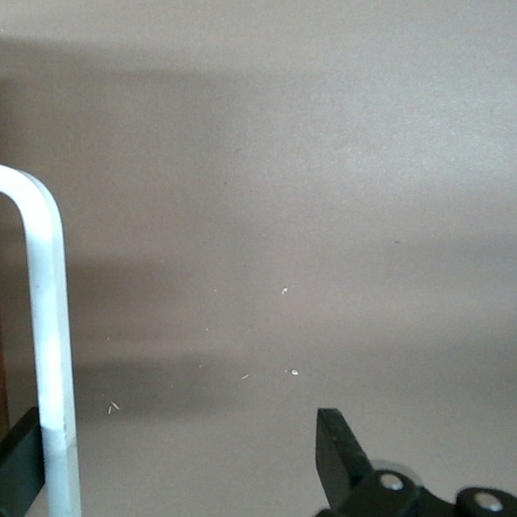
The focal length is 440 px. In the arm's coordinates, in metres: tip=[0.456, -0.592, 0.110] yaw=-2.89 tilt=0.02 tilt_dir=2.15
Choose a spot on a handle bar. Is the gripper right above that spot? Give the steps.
Handle bar: at (49, 320)
Going straight down, the gripper lands at: (198, 340)
Offset right in the picture ≈ -0.036 m
Offset up in the picture ≈ 0.053 m
Picture right, in the arm's axes = (cos(yaw), sin(yaw)) = (cos(-2.89), sin(-2.89)) = (-0.969, -0.249)
Picture up, in the arm's axes = (-sin(yaw), cos(yaw)) = (0.249, -0.969)
Move = offset right · picture right + offset up · picture up = -0.036 · (-0.969, -0.249) + 0.053 · (0.249, -0.969) = (0.048, -0.042) m
Target = tip + move = (0.456, -0.592) + (0.048, -0.042) = (0.504, -0.634) m
Distance to move = √(0.048² + (-0.042)²) = 0.064 m
Lined up (within 0.02 m)? 0.064 ≥ 0.02, so no
